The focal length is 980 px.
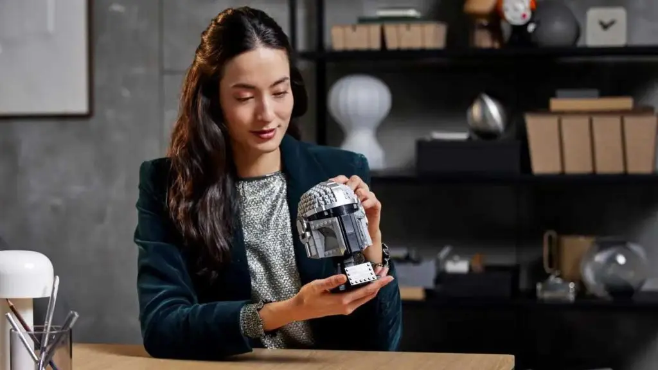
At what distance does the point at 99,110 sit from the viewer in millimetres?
3719

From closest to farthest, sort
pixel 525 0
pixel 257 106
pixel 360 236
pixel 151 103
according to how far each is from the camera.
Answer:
pixel 360 236 → pixel 257 106 → pixel 525 0 → pixel 151 103

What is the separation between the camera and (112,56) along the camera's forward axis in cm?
369

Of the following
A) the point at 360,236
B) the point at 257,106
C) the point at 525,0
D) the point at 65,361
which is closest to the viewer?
the point at 65,361

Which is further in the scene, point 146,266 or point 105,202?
point 105,202

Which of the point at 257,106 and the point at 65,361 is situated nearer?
the point at 65,361

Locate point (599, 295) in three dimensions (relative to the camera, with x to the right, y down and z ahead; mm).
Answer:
(857, 351, 3111)

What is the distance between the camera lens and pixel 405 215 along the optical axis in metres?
3.51

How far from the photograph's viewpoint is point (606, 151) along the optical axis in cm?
309

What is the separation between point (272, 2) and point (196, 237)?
186cm

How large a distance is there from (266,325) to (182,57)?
2.11m

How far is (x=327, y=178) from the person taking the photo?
200 centimetres

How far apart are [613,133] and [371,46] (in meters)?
0.82

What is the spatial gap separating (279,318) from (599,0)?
2.13 m

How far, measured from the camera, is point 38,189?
379 centimetres

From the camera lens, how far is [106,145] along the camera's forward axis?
12.2ft

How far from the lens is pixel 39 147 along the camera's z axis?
3.78 metres

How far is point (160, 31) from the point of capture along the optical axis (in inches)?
144

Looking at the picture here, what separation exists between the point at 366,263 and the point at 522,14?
1705mm

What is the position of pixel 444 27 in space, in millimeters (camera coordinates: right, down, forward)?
(377, -514, 3215)

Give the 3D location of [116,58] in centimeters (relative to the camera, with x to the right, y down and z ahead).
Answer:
(-80, -48, 368)

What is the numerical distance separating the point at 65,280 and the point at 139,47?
939mm
